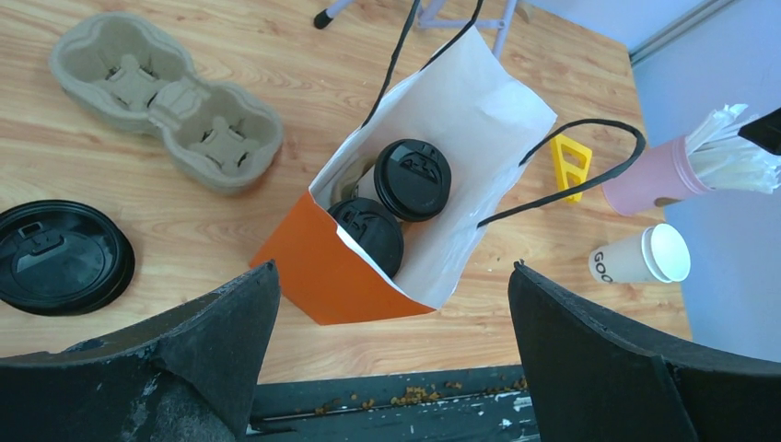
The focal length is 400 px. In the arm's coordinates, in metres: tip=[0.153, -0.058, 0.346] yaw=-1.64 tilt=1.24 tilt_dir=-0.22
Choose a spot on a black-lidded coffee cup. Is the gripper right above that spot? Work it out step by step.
Black-lidded coffee cup: at (405, 181)
Going straight down, the gripper lands at: (268, 324)
Gap right in the picture ≈ 0.101 m
Gap up in the picture ≈ 0.137 m
Picture right, in the arm's axes = (cos(yaw), sin(yaw)) = (cos(-1.64), sin(-1.64)) = (-0.069, -0.998)
Picture up, in the arm's axes = (-sin(yaw), cos(yaw)) = (0.998, -0.069)
Move = gap right × picture right + gap up × picture up = 0.101 × (-0.069, -0.998) + 0.137 × (0.998, -0.069) = (0.130, -0.110) m
Target = tip + move = (0.153, -0.058) + (0.130, -0.110) = (0.283, -0.168) m
Length of the move = √(0.130² + (-0.110)²) = 0.170 m
Lined up (within 0.02 m)? 0.170 ≥ 0.02, so no
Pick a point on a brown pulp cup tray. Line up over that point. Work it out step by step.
Brown pulp cup tray: at (122, 68)
Going straight down, the gripper lands at: (268, 324)
Gap right in the picture ≈ -0.184 m
Gap up in the picture ≈ 0.255 m
Picture right, in the arm's axes = (cos(yaw), sin(yaw)) = (cos(-1.64), sin(-1.64)) = (-0.069, -0.998)
Picture up, in the arm's axes = (-sin(yaw), cos(yaw)) = (0.998, -0.069)
Move = gap right × picture right + gap up × picture up = -0.184 × (-0.069, -0.998) + 0.255 × (0.998, -0.069) = (0.267, 0.166) m
Target = tip + move = (0.153, -0.058) + (0.267, 0.166) = (0.420, 0.108) m
Length of the move = √(0.267² + 0.166²) = 0.314 m
Already lined up (within 0.02 m)? 0.314 ≥ 0.02, so no
